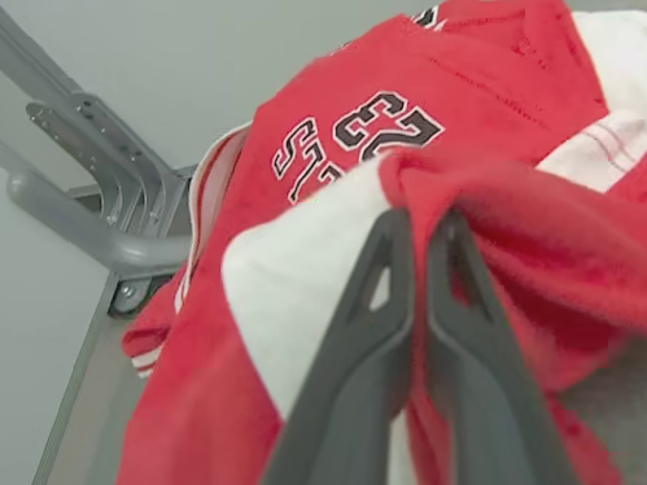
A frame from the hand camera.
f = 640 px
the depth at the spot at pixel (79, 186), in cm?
The depth is 71.8 centimetres.
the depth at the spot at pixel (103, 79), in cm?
The depth is 64.2 centimetres.
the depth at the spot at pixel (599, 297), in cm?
The depth is 13.6 centimetres.
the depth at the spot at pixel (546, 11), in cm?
The depth is 21.2 centimetres.
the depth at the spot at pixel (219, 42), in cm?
The depth is 59.6 centimetres.
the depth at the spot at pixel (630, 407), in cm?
The depth is 18.3 centimetres.
